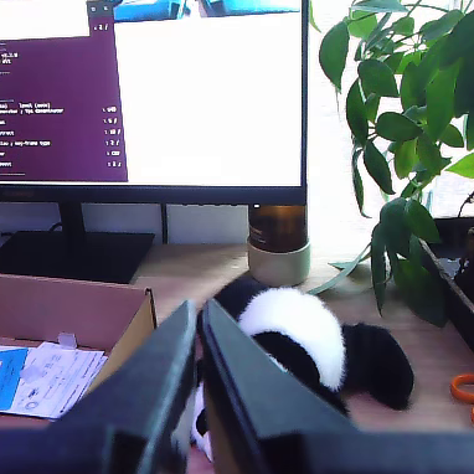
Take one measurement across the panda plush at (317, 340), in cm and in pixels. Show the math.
True size ≈ 16.3 cm
Edge pixels: (232, 283), (408, 401)
Apparent size = √((408 - 232)² + (401 - 283)²) = 212 px
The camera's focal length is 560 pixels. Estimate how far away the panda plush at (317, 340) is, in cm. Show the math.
Depth = focal length × true size / apparent size = 560 × 16.3 / 212 = 43.1 cm
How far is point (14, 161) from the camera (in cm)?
54.0
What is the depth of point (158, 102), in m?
0.49
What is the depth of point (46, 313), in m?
0.49
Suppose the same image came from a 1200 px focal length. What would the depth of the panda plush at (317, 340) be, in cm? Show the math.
Depth = focal length × true size / apparent size = 1200 × 16.3 / 212 = 92.3 cm
